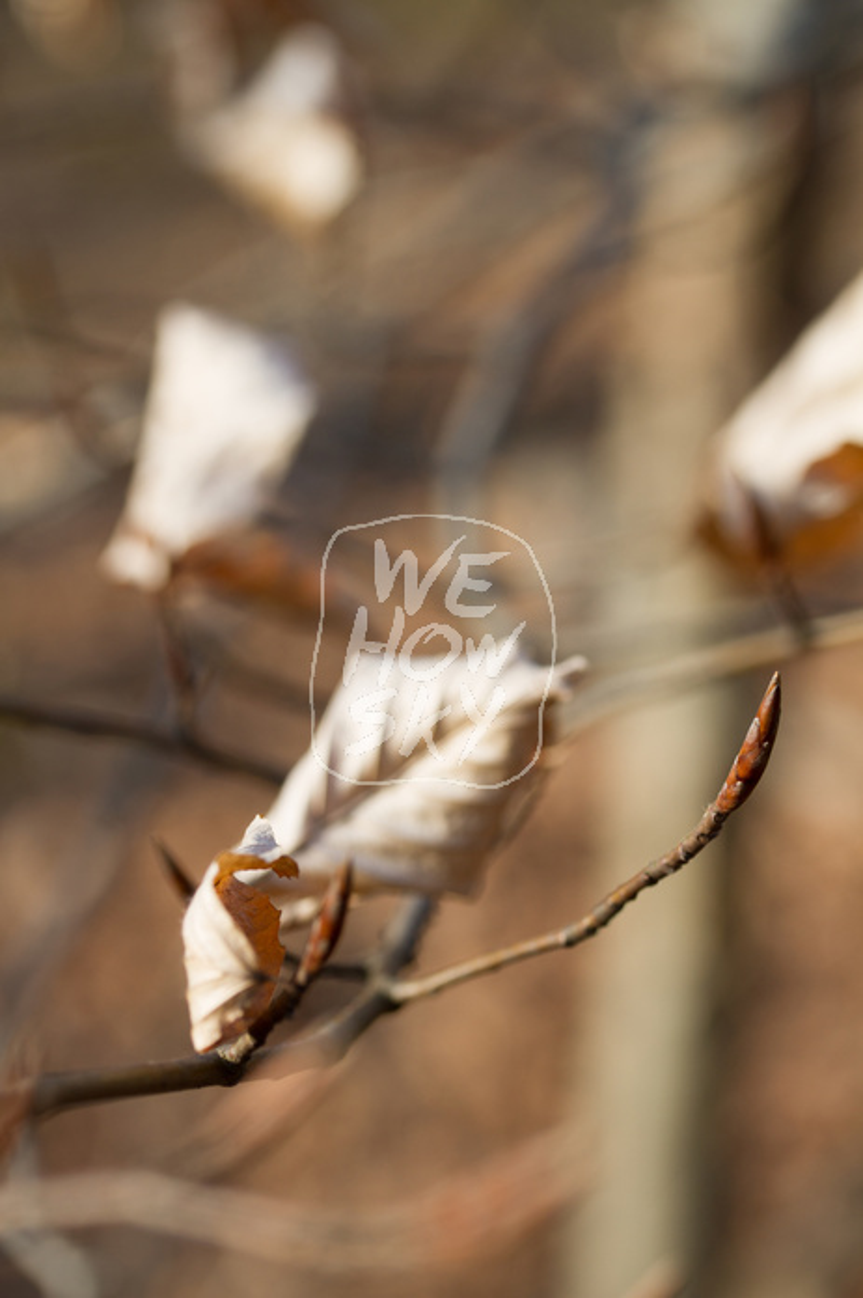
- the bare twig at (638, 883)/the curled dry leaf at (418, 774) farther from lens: the curled dry leaf
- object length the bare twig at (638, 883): 0.058 m
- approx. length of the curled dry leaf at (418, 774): 0.056 m
